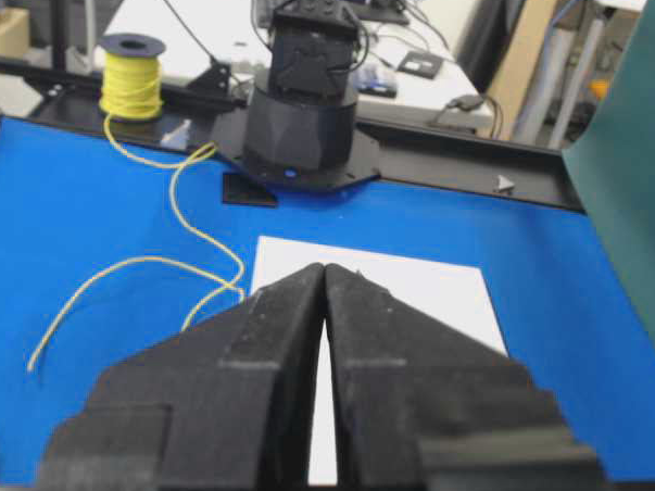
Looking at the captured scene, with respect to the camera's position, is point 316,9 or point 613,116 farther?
point 613,116

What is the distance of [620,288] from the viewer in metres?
0.72

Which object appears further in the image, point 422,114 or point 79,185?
point 422,114

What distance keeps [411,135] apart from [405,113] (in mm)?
189

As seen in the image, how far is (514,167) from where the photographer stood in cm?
92.9

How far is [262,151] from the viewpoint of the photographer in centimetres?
74.2

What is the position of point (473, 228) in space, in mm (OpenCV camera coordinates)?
(159, -18, 769)

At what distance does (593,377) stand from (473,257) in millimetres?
179

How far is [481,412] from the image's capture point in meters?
0.08

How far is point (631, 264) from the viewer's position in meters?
0.68

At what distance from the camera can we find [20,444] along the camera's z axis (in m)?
0.43

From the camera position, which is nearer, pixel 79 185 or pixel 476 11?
pixel 79 185

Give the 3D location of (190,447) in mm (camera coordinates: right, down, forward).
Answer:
(-14, 20, 71)

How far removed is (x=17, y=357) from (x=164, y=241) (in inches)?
7.24

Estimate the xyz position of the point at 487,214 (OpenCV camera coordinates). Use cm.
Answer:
(18.2, -3.5, 80.3)

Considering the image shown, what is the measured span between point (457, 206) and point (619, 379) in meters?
0.28

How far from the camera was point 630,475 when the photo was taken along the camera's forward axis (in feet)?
1.64

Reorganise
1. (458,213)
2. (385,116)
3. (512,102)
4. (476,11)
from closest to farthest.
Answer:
(458,213)
(385,116)
(476,11)
(512,102)

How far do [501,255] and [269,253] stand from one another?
0.24m

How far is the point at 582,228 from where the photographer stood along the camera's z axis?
818mm

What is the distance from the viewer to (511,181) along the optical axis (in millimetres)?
889

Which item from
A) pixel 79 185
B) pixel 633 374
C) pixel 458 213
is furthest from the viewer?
pixel 458 213

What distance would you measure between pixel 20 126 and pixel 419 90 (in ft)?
2.11
